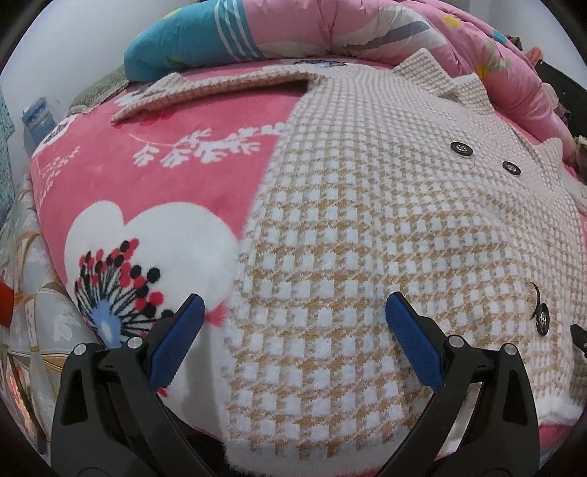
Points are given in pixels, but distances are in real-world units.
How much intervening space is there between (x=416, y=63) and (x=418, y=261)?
47.7 cm

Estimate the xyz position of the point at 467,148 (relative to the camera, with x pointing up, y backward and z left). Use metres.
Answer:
(0.096, -0.184, -0.193)

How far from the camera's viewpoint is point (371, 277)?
117mm

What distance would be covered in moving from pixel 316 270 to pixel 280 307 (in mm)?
27

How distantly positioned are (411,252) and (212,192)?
14.9 cm

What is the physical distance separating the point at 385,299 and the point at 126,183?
0.25m

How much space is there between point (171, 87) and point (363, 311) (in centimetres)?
43.7

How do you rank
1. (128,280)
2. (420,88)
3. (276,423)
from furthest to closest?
(420,88), (128,280), (276,423)

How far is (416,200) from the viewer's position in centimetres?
14.6

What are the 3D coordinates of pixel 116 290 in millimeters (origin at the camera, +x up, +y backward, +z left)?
(-40, -118, 125)

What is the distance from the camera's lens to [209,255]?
0.14 meters

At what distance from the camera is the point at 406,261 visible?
12.4cm

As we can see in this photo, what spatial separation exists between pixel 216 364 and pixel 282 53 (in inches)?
25.69

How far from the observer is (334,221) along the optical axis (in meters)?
0.13

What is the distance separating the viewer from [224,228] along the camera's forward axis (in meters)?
0.15

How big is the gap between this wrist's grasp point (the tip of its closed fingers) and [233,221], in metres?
0.06

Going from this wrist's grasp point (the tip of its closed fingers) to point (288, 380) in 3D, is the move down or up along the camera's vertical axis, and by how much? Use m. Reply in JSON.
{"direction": "down", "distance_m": 0.033}

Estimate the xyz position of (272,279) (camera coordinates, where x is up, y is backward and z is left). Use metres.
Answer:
(-0.024, -0.116, 0.012)

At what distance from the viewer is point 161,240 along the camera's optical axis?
0.14 meters

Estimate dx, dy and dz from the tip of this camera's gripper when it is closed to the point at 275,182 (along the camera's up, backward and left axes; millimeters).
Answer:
(70, -22, 13)

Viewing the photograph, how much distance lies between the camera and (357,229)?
131 millimetres

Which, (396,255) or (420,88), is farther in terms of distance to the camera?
(420,88)

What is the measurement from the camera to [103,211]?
158 millimetres

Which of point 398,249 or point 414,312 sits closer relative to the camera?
point 414,312

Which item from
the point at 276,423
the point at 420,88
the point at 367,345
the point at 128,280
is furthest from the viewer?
the point at 420,88

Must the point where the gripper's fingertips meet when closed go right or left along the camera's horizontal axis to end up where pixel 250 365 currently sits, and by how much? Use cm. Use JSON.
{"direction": "left", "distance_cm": 2.1}

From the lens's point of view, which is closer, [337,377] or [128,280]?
[337,377]
